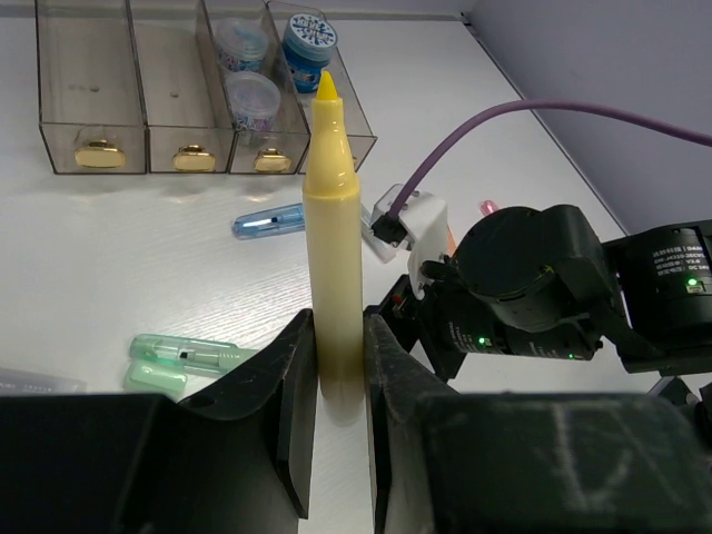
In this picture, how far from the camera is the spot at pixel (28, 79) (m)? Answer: Around 0.426 m.
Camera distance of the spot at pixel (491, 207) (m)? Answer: It's roughly 0.598 m from the lens.
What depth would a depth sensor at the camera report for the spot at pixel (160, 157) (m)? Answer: That's 0.412 m.
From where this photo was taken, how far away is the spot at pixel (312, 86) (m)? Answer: 0.558 m, roughly.
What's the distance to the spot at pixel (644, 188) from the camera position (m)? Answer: It's about 0.727 m away.
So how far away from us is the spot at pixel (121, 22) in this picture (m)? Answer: 0.501 m, roughly.
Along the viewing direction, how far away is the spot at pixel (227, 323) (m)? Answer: Maybe 0.392 m.
